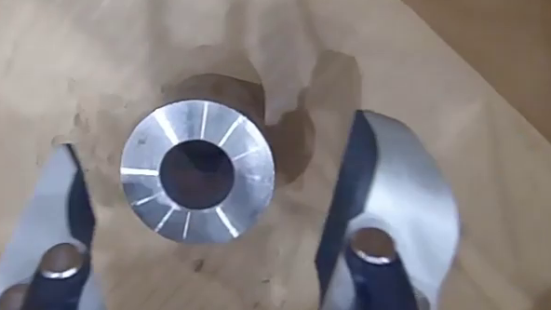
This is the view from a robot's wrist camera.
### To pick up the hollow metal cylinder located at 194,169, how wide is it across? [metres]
0.04

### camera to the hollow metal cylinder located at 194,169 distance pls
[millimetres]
117

